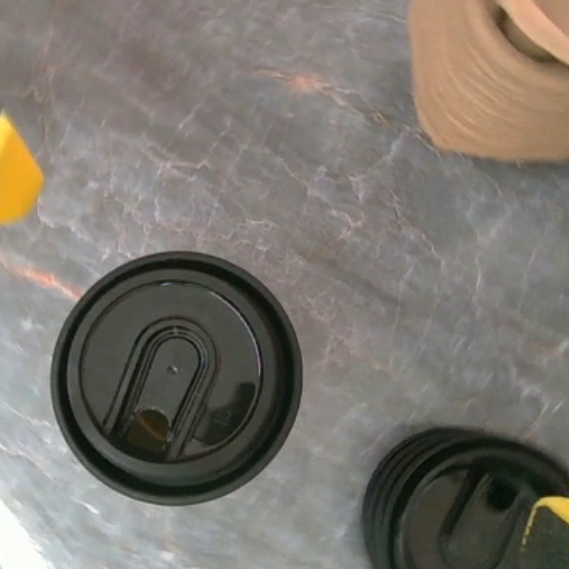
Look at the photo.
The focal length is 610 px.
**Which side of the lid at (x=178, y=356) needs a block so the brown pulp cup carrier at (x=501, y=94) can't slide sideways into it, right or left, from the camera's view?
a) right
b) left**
a

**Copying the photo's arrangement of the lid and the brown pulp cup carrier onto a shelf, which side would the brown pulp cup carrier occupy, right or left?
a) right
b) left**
a

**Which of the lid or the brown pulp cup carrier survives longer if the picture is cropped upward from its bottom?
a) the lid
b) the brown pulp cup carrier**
b

